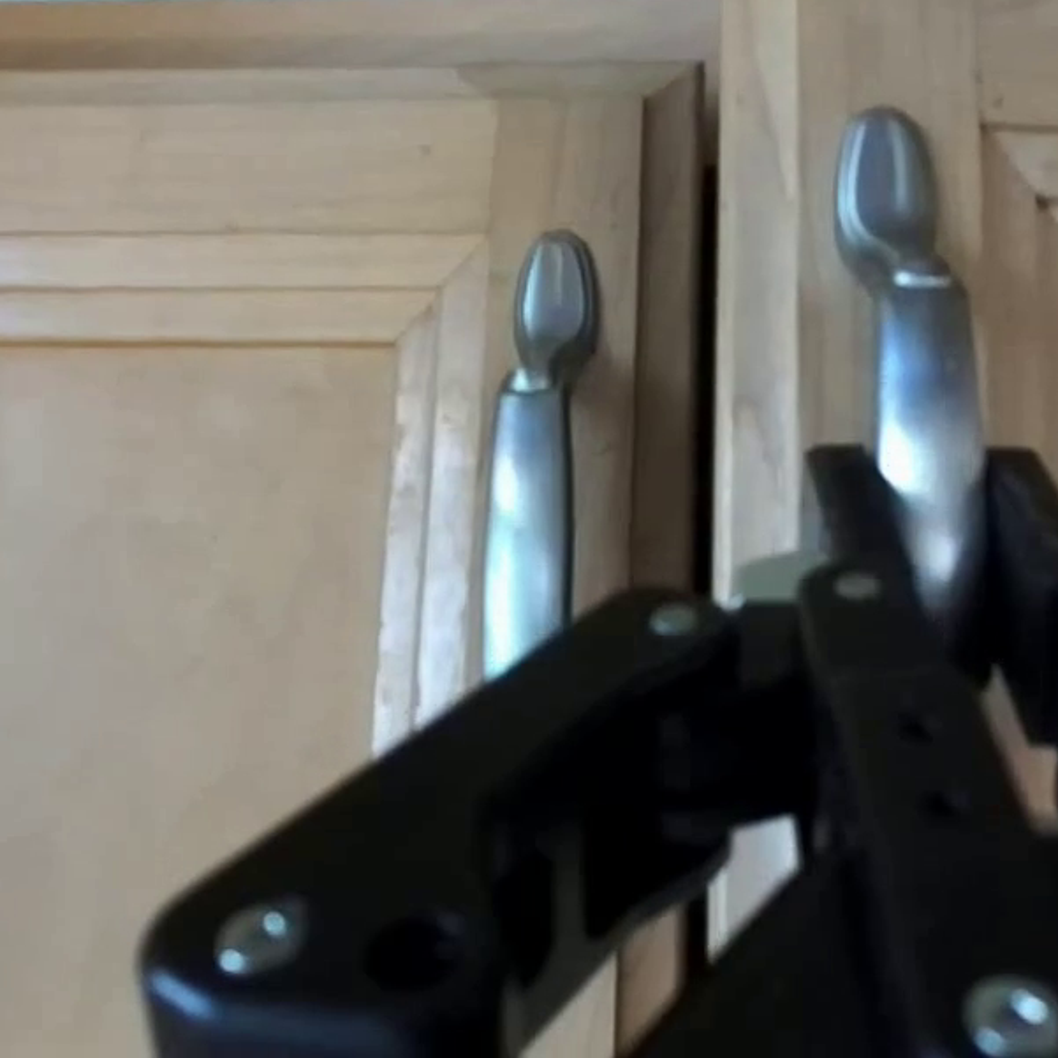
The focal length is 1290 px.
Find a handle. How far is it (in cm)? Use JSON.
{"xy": [928, 448], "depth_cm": 16.3}
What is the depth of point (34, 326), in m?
0.247
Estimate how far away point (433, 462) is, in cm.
23.4
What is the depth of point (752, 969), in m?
0.083
